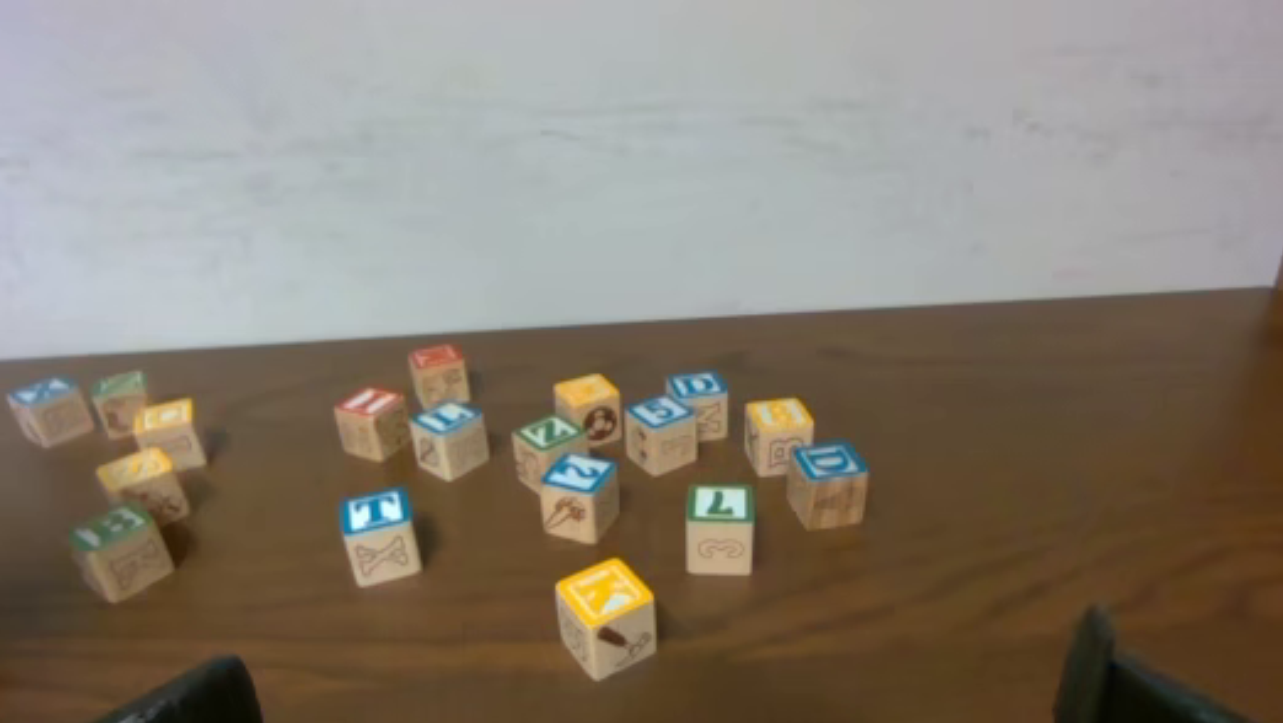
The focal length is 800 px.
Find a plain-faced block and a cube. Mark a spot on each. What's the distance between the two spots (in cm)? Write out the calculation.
Plain-faced block: at (578, 488), depth ~ 37.7 cm
Cube: at (721, 505), depth ~ 35.9 cm
Difference in the image plane ~ 6.6 cm
Depth difference = 37.7 - 35.9 = 1.8 cm
Straight-line distance = sqrt(difference in the image plane**2 + depth difference**2) = sqrt(6.6**2 + 1.8**2) = 6.8 cm
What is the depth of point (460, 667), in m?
0.323
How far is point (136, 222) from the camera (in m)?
0.553
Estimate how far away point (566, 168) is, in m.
0.561
